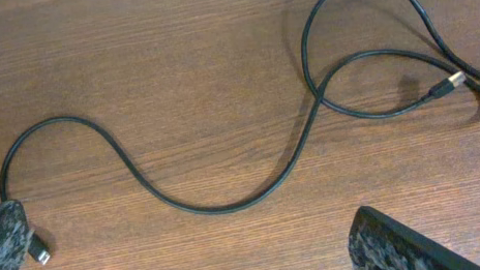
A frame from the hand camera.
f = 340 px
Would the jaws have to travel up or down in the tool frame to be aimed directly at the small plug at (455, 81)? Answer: down
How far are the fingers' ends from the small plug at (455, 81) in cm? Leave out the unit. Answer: 36
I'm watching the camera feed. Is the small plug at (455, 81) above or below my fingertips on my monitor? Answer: above
